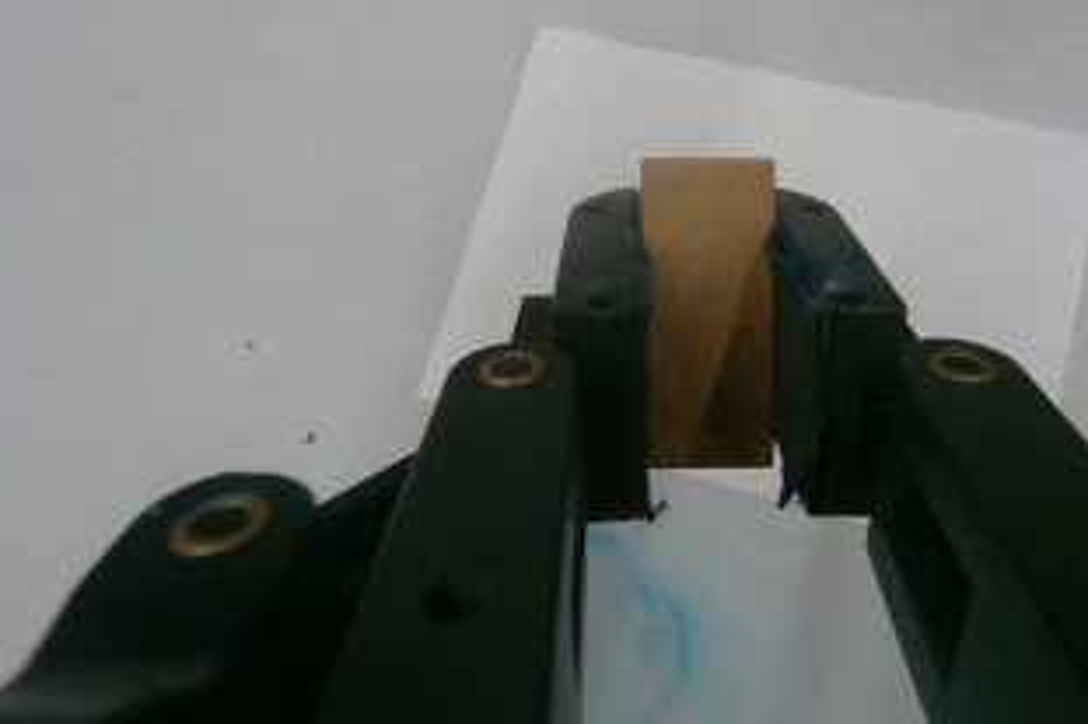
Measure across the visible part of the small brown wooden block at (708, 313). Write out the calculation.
Real size ≈ 4.0 cm
Edge pixels: (708, 159), (708, 466)
Size in the image = 466 - 159 = 307 px
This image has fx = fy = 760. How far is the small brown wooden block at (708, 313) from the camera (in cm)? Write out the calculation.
Distance = focal length × real size / size in the image = 760 × 4.0 / 307 = 9.9 cm
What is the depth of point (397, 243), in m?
0.20
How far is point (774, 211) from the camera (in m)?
0.10
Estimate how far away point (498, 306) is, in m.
0.19
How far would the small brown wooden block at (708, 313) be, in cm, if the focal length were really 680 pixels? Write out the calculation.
Distance = focal length × real size / size in the image = 680 × 4.0 / 307 = 8.9 cm
